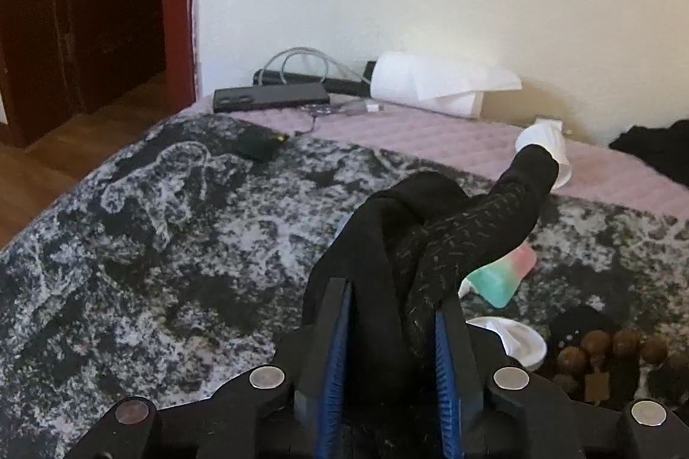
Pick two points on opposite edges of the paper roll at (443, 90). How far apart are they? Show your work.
Real span ≈ 8.0 cm
Endpoints: (439, 112), (451, 58)
Span in pixels = √((451 − 439)² + (112 − 58)²) = 55 px
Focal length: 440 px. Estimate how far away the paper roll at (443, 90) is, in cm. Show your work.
Depth = focal length × real span / span in pixels = 440 × 8.0 / 55 = 64.0 cm
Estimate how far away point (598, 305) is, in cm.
33.4
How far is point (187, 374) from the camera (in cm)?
23.9
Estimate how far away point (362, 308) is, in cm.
11.0
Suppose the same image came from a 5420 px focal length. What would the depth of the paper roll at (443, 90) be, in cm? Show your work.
Depth = focal length × real span / span in pixels = 5420 × 8.0 / 55 = 788.4 cm
